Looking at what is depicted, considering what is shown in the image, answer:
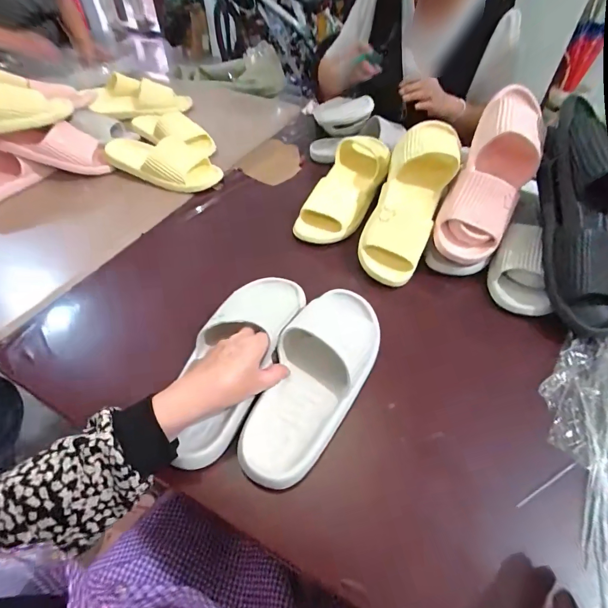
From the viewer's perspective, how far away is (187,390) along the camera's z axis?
1.221ft

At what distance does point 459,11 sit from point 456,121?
0.237 metres

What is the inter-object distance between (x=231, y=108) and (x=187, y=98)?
21.6 centimetres

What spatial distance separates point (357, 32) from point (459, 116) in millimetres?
425

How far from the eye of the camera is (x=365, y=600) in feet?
1.071

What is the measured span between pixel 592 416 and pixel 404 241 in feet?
1.113

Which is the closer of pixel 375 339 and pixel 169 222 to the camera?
pixel 375 339

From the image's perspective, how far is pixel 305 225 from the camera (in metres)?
0.667

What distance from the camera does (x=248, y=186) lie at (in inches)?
31.36

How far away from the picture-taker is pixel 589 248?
0.487 metres

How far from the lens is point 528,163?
0.550 metres

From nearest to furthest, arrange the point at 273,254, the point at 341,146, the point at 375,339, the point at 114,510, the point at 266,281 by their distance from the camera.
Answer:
1. the point at 114,510
2. the point at 375,339
3. the point at 266,281
4. the point at 273,254
5. the point at 341,146

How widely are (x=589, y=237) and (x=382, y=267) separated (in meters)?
0.280

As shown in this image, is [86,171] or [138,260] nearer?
[138,260]

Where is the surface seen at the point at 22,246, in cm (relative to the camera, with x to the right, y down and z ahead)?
(-56.4, -11.5, 71.7)

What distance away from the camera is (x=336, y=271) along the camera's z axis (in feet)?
2.041

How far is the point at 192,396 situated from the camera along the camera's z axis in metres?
0.371

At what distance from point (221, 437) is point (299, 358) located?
6.22 inches

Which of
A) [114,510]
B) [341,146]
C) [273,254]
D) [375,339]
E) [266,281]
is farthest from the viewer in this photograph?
[341,146]

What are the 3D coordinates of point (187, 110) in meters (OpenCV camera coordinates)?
(-0.358, -0.596, 1.100)

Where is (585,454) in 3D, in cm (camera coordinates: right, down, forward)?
(31.4, 16.8, 40.0)

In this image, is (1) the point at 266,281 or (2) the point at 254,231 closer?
(1) the point at 266,281

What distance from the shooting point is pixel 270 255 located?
671mm
